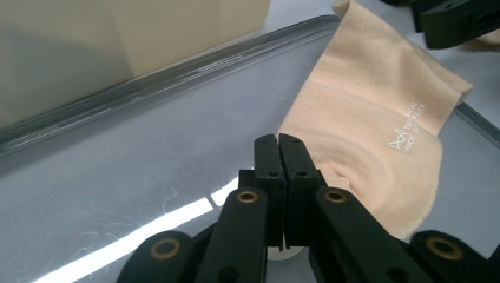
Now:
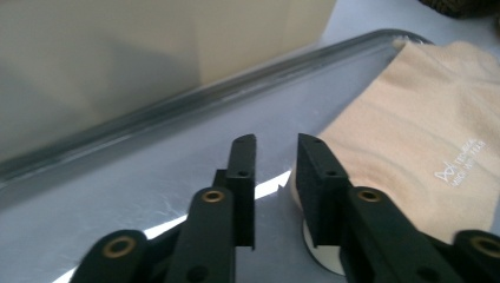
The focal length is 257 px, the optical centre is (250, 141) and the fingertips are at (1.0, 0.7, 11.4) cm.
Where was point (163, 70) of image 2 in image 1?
[82, 61]
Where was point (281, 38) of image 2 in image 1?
[217, 26]
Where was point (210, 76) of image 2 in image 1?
[142, 67]
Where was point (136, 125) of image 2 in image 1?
[60, 122]
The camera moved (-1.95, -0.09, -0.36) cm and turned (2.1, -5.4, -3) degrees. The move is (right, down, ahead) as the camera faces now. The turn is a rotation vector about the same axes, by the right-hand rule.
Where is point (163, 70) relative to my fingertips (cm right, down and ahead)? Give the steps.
Same point in image 1: (82, 61)
Lens distortion: small
With the camera's turn undone = (82, 61) rotated by (-2.1, 5.4, 3) degrees = (120, 68)
Disparity in x = 120 - 163 = -43 px
Pixels from centre = 120 - 250 = -130 px
Depth = (focal length * move right - pixels from centre * move ahead) / disparity = (257 * (-1.95) - (-130) * (-0.36)) / (-43) = (-501.15 - 46.8) / (-43) = -547.95 / (-43) = 12.7 cm
Right of the camera = (x - centre x) * depth / focal length = (163 - 250) * 12.7 / 257 = -4.3 cm
Down from the camera = (y - centre y) * depth / focal length = (70 - 141) * 12.7 / 257 = -3.5 cm
From the fingertips = (right, down, depth) - fingertips = (-4.3, -3.5, 12.7) - (1.0, 0.7, 11.4) = (-5.3, -4.2, 1.3) cm
Between the fingers? no
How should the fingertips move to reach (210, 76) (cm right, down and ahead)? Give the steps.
Same point in image 1: (142, 67)
Lens distortion: small
With the camera's turn undone = (142, 67) rotated by (-2.1, 5.4, 3) degrees = (174, 75)
Disparity in x = 174 - 210 = -36 px
Pixels from centre = 174 - 250 = -76 px
Depth = (focal length * move right - pixels from centre * move ahead) / disparity = (257 * (-1.95) - (-76) * (-0.36)) / (-36) = (-501.15 - 27.36) / (-36) = -528.51 / (-36) = 14.7 cm
Right of the camera = (x - centre x) * depth / focal length = (210 - 250) * 14.7 / 257 = -2.3 cm
Down from the camera = (y - centre y) * depth / focal length = (76 - 141) * 14.7 / 257 = -3.7 cm
From the fingertips = (right, down, depth) - fingertips = (-2.3, -3.7, 14.7) - (1.0, 0.7, 11.4) = (-3.3, -4.4, 3.3) cm
Between the fingers? no
